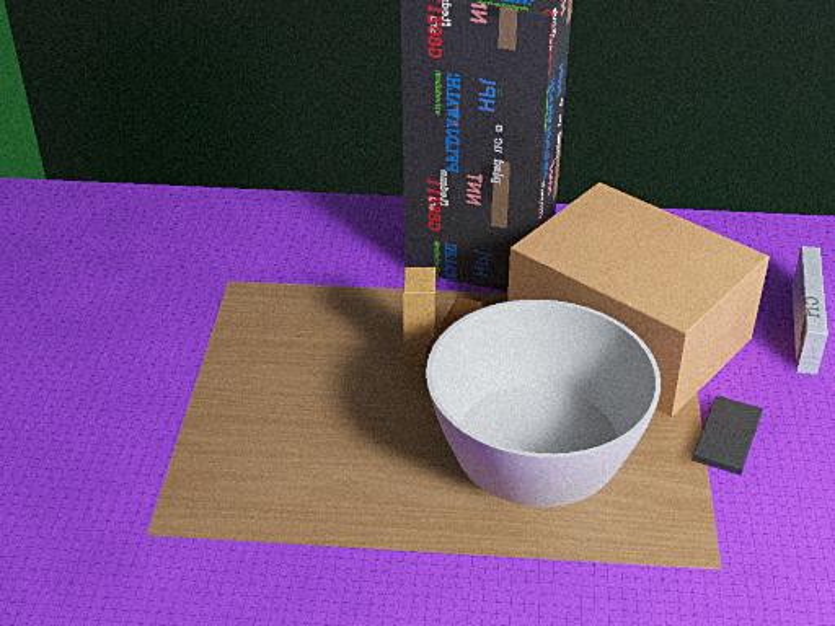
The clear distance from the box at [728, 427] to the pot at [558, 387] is 4.2 centimeters.
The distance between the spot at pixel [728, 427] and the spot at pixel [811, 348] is 9.3 centimeters.
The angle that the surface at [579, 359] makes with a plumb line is 18 deg.
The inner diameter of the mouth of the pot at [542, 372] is 14.2 centimeters.
